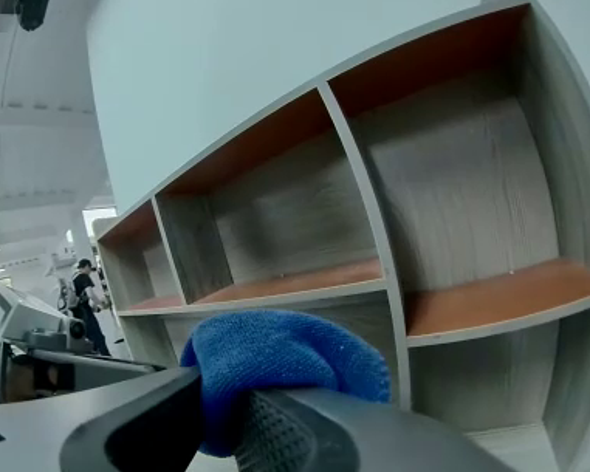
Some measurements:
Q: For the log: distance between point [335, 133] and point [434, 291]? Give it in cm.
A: About 27.1 cm.
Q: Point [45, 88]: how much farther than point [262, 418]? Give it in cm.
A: About 95.9 cm.
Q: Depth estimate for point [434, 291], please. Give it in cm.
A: About 33.3 cm.
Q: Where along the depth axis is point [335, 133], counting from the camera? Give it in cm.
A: About 36.1 cm.
